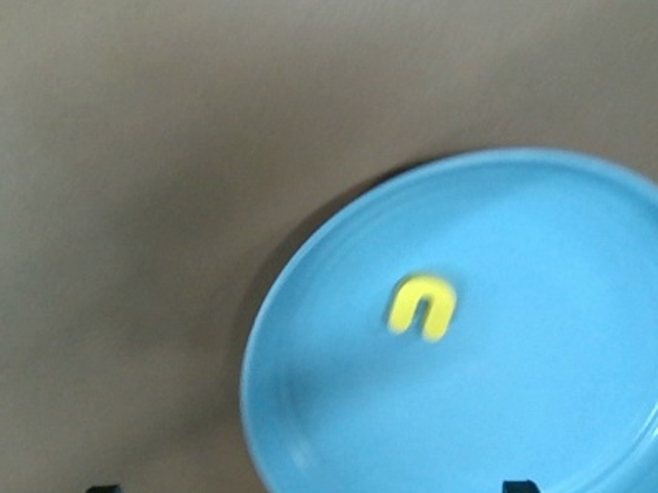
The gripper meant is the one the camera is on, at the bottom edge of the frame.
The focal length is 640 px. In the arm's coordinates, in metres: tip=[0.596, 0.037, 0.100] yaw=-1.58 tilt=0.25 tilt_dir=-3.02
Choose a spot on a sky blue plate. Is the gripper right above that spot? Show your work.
Sky blue plate: pixel (567, 391)
Where the gripper would land: (318, 319)
Gap right in the picture ~ 0.107 m
Gap up in the picture ~ -0.041 m
Picture right, in the arm's axes = (cos(yaw), sin(yaw)) = (cos(-1.58), sin(-1.58)) = (-0.009, -1.000)
Picture up, in the arm's axes = (-sin(yaw), cos(yaw)) = (1.000, -0.009)
Move = gap right * picture right + gap up * picture up = 0.107 * (-0.009, -1.000) + (-0.041) * (1.000, -0.009) = (-0.042, -0.107) m
Goal = tip + move = (0.596, 0.037) + (-0.042, -0.107) = (0.554, -0.070) m
Distance to move = sqrt((-0.042)**2 + (-0.107)**2) = 0.115 m
Lined up (within 0.02 m)? 0.115 >= 0.02, so no
